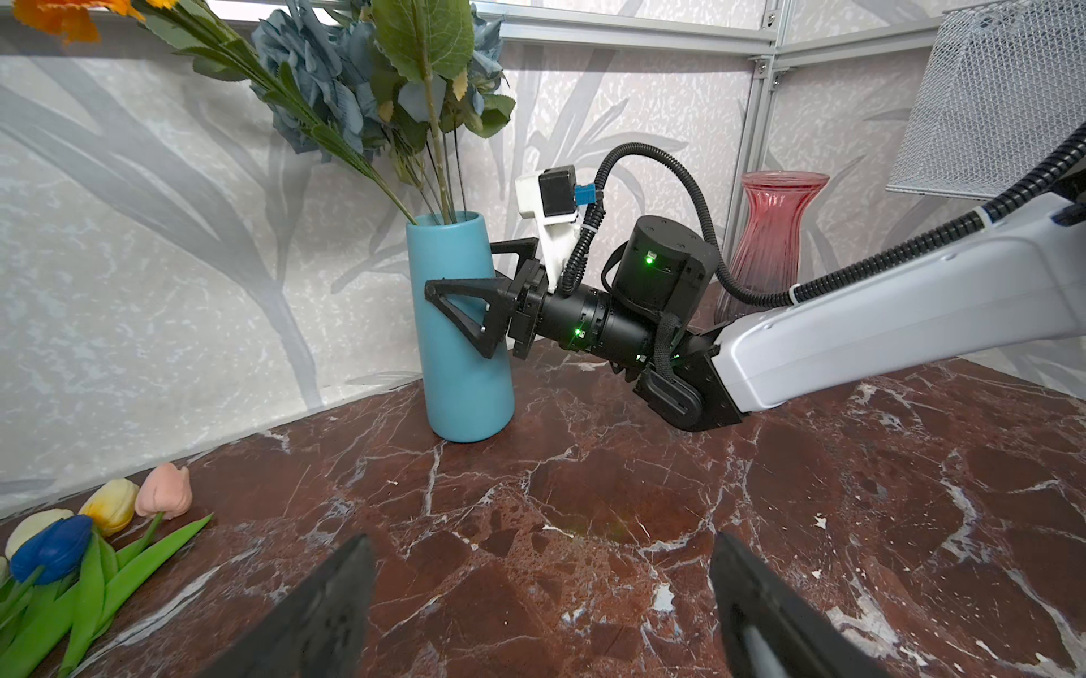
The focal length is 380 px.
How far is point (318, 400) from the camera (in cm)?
51.0
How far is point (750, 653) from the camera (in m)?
0.078
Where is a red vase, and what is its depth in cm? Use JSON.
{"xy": [778, 191], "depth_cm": 47.0}
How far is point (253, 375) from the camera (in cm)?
46.2
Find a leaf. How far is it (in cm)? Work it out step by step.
Pixel: (424, 29)
Edges: (376, 40), (473, 40)
Size in pixels = 473 - 376 = 97 px
True size ~ 6.1 cm
Distance from the camera = focal length * true size / size in pixels = 380 * 6.1 / 97 = 23.9 cm
